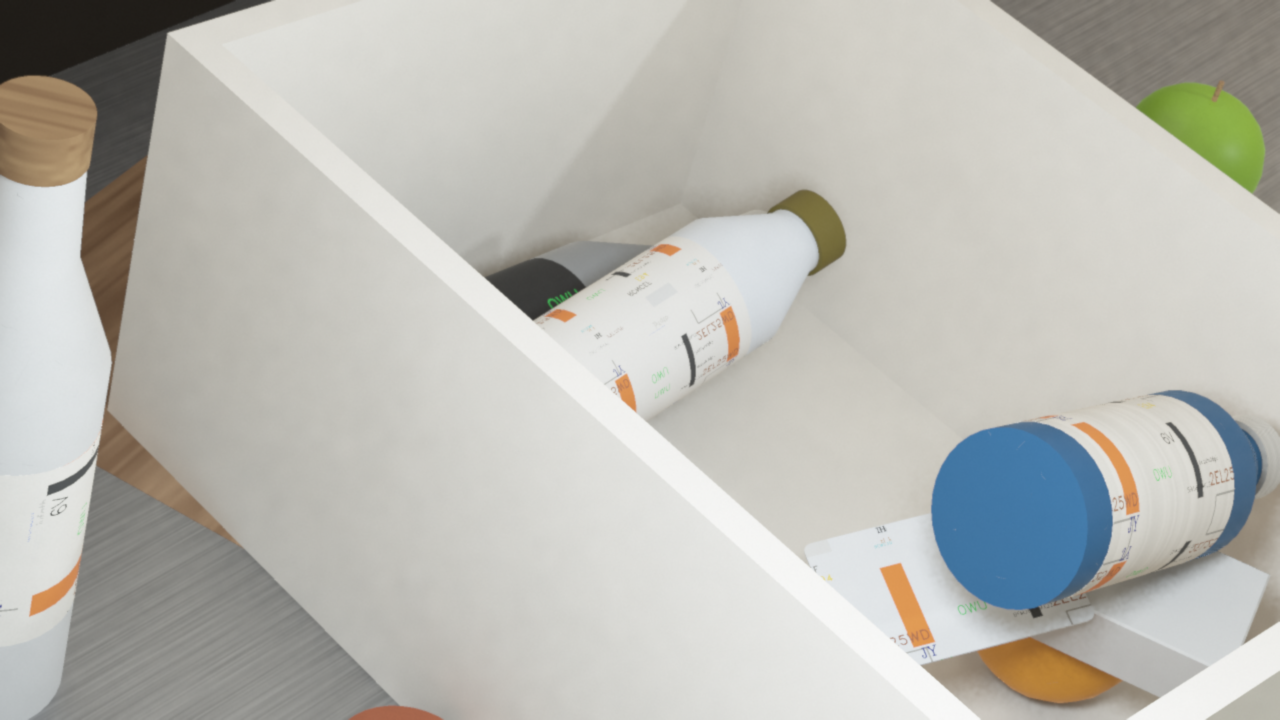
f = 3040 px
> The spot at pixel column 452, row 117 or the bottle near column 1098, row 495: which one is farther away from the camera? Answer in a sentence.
The spot at pixel column 452, row 117 sits farther back.
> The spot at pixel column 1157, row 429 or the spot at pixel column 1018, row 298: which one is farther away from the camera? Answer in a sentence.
The spot at pixel column 1018, row 298 sits farther back.
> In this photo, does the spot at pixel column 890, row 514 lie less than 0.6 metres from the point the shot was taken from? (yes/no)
no
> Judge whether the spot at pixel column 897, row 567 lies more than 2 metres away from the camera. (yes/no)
no
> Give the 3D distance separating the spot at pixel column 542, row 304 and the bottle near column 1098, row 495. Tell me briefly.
About 0.265 metres.
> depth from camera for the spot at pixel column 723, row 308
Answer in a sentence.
It's roughly 1.089 metres from the lens.
